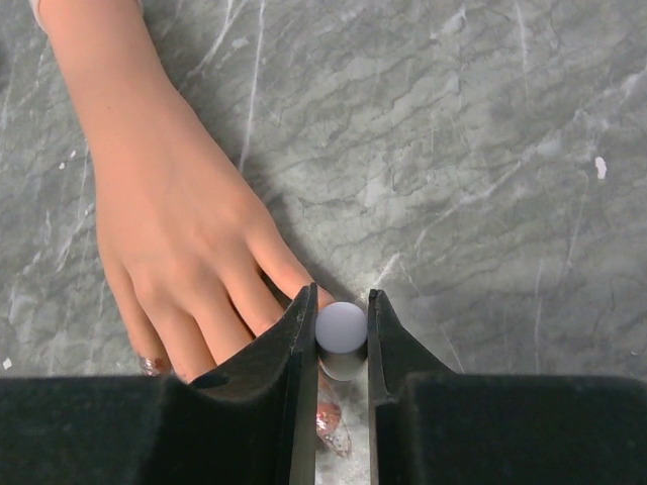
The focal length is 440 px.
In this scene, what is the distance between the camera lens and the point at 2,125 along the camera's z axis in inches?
11.60

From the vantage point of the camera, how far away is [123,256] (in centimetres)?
20.0

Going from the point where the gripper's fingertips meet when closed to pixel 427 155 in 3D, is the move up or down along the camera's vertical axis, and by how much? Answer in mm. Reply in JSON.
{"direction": "up", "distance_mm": 54}

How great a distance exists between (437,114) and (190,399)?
0.535ft

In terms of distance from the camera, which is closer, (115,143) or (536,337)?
(536,337)

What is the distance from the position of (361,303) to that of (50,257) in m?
0.19

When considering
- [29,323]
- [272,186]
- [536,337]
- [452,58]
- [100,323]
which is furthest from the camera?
[29,323]

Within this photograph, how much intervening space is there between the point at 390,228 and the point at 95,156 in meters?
0.14

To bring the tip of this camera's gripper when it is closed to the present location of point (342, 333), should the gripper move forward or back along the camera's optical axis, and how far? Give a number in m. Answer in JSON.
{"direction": "back", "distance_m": 0.028}

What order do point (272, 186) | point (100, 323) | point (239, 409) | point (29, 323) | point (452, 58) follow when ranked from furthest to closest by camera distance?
point (29, 323)
point (100, 323)
point (272, 186)
point (452, 58)
point (239, 409)

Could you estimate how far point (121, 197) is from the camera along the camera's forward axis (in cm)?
19.5

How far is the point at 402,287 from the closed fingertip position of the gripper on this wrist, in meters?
0.04

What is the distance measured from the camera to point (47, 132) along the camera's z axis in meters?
0.28

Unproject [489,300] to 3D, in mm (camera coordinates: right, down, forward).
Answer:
(65, 23, 165)

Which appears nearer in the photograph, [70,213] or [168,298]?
[168,298]

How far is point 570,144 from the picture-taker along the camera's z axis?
0.16m

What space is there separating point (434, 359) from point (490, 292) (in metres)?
0.09

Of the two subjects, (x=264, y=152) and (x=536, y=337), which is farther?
(x=264, y=152)

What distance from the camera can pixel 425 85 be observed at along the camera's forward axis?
18.2cm

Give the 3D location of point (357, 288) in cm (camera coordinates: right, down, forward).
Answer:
(1.5, 2.0, 18.8)

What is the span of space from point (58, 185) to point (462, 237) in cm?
23.4

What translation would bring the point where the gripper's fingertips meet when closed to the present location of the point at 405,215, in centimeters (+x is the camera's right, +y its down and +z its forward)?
(2.7, -2.9, 3.2)

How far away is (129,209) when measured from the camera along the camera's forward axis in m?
0.19

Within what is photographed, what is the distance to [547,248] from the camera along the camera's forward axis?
0.517ft

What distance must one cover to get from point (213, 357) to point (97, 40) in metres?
0.15

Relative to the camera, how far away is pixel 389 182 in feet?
0.61

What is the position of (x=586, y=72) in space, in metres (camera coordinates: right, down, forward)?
(0.099, -0.064, 0.156)
